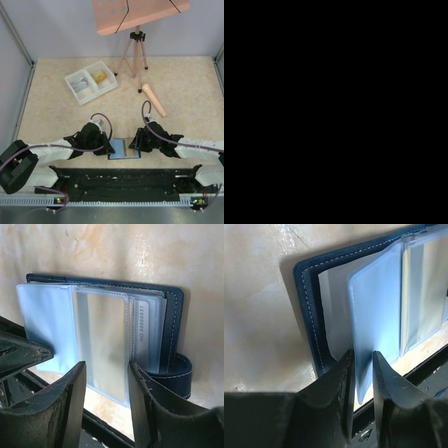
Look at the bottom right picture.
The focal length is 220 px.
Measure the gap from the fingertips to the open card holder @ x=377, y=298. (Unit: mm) 42 mm
